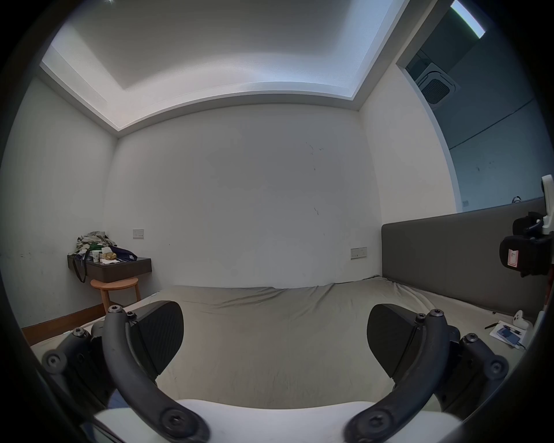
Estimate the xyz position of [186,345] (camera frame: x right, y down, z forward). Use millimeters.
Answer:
(-372, 505, 478)

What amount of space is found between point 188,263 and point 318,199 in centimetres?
128.9

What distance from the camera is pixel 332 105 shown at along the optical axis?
4.879 feet

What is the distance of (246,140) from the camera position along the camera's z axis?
1434mm

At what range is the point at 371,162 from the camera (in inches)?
56.96

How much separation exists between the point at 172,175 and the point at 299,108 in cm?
148.9

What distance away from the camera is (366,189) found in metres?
1.418

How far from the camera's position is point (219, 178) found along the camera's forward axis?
138.9 cm

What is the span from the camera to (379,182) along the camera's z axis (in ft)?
4.563

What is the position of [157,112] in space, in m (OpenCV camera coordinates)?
(-1.394, -1.285, 1.284)

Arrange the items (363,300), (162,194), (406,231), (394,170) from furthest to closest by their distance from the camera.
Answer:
(162,194) > (394,170) > (406,231) > (363,300)

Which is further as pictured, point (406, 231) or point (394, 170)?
point (394, 170)

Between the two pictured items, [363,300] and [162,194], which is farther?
[162,194]

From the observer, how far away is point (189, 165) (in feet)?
4.563

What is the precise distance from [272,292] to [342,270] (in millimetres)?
641

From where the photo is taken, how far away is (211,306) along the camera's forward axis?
91.7 centimetres

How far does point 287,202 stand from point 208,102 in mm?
1375

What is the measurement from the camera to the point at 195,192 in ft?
4.493

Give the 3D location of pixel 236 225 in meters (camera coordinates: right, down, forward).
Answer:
(-0.347, 0.022, 1.356)

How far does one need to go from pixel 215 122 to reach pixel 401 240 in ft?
6.775

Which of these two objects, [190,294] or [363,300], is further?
[190,294]

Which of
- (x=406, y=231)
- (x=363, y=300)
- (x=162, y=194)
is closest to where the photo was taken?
(x=363, y=300)

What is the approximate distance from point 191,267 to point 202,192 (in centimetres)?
68.4
